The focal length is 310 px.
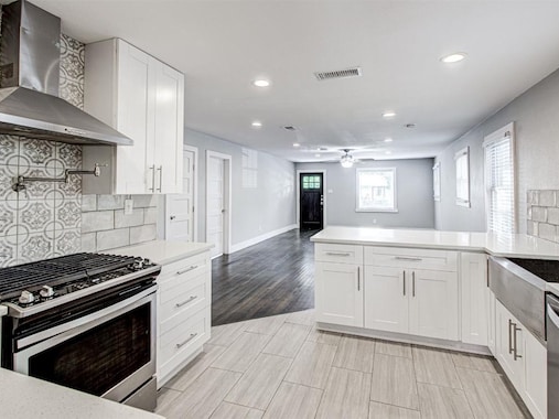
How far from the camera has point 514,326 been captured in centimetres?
194

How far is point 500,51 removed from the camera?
7.44ft

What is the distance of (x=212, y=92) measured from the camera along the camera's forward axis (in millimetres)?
3322

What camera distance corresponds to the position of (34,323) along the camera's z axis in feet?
4.38

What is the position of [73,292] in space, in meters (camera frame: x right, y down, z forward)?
(-0.95, 0.38, 1.47)

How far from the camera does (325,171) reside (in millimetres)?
10601

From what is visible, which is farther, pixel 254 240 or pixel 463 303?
pixel 254 240

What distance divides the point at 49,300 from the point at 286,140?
5.34 meters

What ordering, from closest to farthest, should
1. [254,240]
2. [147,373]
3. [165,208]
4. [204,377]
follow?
[147,373]
[204,377]
[165,208]
[254,240]

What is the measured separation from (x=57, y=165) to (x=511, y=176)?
173 inches

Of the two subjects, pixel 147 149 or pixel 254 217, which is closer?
pixel 147 149

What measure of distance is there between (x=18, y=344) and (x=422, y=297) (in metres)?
2.62

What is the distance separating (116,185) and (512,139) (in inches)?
157

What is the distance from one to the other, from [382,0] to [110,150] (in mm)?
1976

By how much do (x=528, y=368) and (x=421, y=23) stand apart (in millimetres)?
2173

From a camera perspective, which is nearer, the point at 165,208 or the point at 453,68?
the point at 453,68

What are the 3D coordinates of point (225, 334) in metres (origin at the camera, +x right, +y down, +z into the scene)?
(-0.50, 1.18, 2.94)

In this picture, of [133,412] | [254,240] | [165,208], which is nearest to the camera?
[133,412]

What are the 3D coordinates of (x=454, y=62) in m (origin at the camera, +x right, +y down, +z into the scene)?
(1.44, -1.20, 2.47)

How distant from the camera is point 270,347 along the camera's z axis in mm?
2695

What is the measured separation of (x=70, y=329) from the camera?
1460 millimetres

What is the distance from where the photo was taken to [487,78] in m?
2.82

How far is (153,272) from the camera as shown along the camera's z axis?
195 centimetres
